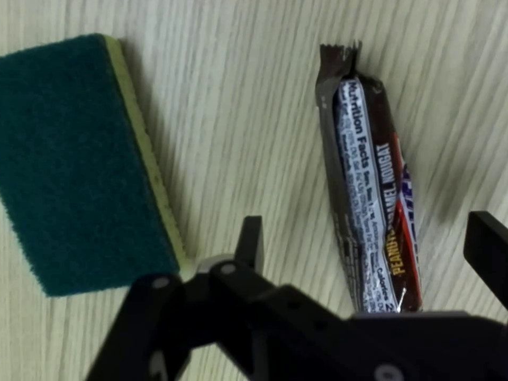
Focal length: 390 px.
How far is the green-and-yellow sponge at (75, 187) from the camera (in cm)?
16.8
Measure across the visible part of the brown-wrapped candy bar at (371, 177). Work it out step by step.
True span: about 3.5 cm
Opposite edges: (328, 183), (409, 172)
Apparent span = sqrt((409 - 328)^2 + (183 - 172)^2) = 82 px
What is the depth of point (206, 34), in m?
0.16
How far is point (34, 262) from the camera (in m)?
0.18
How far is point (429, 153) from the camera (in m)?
0.17
